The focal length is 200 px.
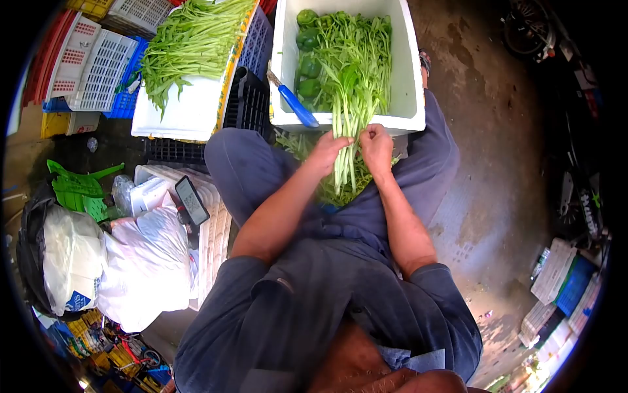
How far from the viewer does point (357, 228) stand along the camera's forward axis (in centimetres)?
44.3

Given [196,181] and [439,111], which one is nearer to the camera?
[439,111]

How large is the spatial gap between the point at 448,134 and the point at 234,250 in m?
0.611

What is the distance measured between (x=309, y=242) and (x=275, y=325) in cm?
20.8

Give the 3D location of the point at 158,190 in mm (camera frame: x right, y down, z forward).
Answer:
(-587, 4, 619)

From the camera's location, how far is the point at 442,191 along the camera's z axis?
1.467 ft

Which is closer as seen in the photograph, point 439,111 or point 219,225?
point 439,111

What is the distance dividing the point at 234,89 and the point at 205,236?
1.693 feet

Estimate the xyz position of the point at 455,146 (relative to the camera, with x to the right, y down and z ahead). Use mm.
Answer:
(388, -113, 424)

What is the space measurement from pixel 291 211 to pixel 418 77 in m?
0.516

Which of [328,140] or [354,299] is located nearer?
[354,299]

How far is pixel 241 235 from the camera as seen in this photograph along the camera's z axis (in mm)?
362

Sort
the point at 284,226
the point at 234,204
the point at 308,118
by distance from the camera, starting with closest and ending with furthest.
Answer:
the point at 284,226
the point at 234,204
the point at 308,118

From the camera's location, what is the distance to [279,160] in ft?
1.643

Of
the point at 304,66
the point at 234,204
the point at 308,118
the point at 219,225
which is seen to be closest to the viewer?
the point at 234,204

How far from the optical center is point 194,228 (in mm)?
703

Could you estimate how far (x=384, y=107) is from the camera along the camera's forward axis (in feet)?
2.291

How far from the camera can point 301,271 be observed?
0.925 ft

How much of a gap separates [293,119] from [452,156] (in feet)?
1.443

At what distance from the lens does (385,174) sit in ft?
1.375

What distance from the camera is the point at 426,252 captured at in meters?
0.364

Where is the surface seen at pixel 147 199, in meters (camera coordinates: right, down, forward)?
(-0.639, 0.040, 0.598)

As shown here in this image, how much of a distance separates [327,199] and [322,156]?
1.020 feet
